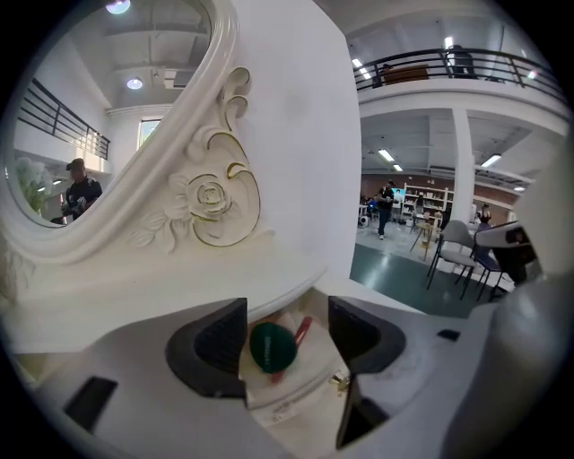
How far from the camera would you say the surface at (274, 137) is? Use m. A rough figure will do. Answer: 0.28 m
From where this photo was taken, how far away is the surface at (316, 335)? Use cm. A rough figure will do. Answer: 16 cm
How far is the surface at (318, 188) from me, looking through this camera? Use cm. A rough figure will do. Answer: 41 cm
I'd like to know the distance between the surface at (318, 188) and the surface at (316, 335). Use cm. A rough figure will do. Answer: 37 cm
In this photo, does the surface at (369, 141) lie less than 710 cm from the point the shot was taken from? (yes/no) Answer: yes
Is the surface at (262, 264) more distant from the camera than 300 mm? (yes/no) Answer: no
